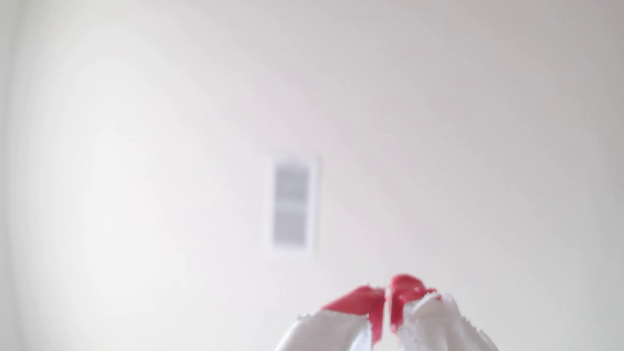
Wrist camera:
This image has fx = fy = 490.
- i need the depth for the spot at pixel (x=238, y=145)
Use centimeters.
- about 91.1cm
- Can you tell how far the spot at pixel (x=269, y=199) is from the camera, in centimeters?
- about 90.4cm
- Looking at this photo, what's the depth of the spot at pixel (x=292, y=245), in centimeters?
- about 90.0cm
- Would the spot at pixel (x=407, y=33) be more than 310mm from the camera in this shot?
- yes
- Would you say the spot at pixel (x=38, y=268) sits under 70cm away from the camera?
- no
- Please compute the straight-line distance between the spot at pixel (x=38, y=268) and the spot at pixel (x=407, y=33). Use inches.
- about 47.9in
